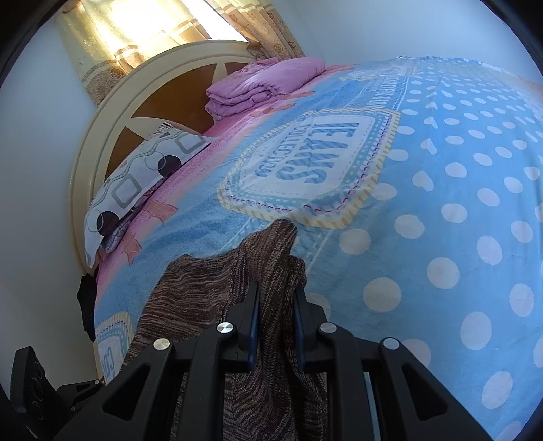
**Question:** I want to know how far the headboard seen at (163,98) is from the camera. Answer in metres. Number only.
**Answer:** 0.754

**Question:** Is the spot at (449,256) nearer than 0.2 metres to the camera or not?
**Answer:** Yes.

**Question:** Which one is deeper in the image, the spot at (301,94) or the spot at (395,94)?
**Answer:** spot at (301,94)

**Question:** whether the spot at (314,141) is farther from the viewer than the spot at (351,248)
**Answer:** Yes.

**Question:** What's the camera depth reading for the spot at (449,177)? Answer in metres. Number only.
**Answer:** 0.168

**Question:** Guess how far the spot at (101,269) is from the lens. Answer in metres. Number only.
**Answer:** 0.487

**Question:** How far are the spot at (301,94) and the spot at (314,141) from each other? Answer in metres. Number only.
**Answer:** 0.432

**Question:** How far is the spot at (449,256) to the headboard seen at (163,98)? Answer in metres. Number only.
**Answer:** 1.152

